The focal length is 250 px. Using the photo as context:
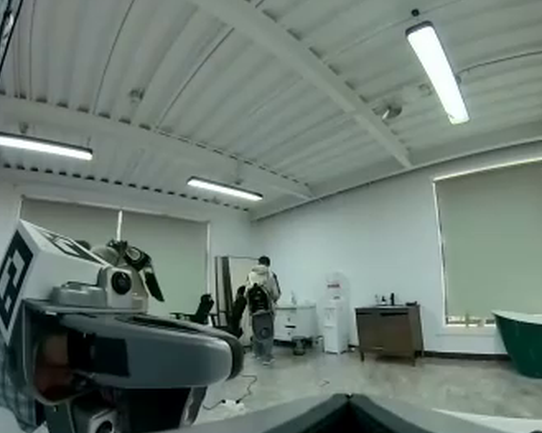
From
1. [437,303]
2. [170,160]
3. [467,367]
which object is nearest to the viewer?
[467,367]

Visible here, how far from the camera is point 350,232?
4.11m

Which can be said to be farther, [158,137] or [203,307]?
[203,307]

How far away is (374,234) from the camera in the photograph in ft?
12.30

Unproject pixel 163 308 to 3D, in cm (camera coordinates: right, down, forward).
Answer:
(-213.7, 167.5, 466.2)

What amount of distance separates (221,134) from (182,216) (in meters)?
2.47

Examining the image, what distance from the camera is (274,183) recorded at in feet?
14.21

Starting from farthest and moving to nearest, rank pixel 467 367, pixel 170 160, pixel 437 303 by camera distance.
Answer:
pixel 170 160
pixel 437 303
pixel 467 367

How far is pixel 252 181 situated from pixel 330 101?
208.0 centimetres

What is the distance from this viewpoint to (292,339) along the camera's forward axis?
13.492 ft

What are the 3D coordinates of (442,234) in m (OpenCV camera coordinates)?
(2.395, 0.175, 2.975)

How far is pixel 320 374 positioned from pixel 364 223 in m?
2.48

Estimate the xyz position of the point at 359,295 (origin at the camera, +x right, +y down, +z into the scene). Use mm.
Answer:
(1419, 1277, 3721)

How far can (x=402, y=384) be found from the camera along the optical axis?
1962 mm

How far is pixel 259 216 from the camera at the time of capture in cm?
583.6

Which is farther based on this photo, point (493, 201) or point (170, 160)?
point (170, 160)

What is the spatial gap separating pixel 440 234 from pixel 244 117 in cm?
301.9

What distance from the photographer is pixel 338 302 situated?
3.79 m

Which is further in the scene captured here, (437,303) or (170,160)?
(170,160)

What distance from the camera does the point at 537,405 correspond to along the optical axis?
0.83m

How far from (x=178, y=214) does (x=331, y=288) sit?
3.38 metres

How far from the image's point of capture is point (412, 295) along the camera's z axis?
3071 millimetres

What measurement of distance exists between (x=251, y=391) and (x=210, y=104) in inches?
123.82
